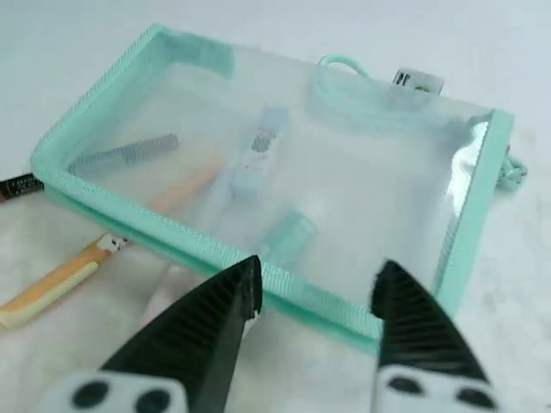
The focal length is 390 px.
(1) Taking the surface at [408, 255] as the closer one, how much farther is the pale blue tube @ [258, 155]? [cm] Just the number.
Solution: 3.5
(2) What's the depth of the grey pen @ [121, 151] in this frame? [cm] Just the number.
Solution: 23.5
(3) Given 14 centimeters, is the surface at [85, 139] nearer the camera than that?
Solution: Nope.
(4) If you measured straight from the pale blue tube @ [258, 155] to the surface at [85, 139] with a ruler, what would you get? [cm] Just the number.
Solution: 9.7
